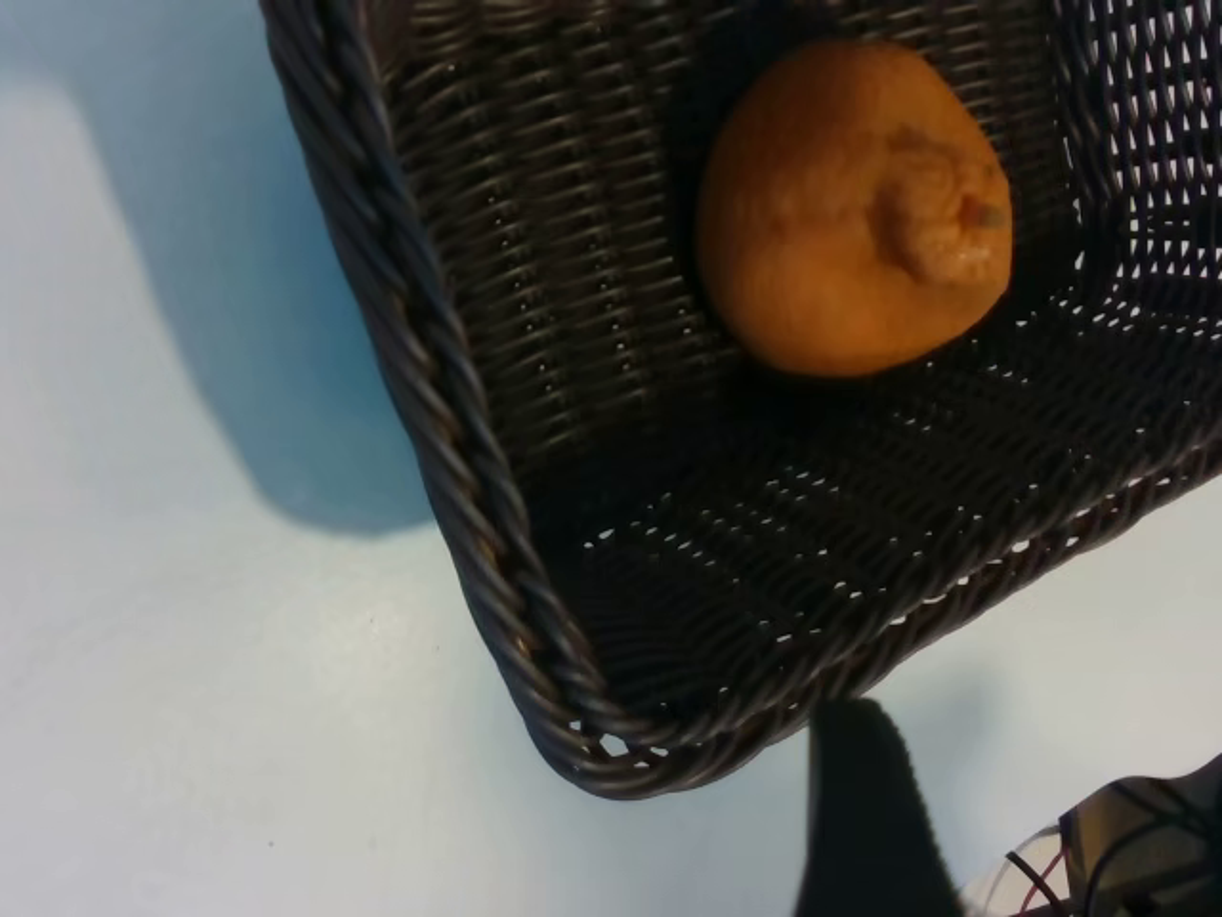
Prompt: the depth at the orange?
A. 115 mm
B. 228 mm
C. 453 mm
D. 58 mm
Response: B. 228 mm

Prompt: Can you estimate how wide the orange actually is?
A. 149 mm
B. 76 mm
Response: B. 76 mm

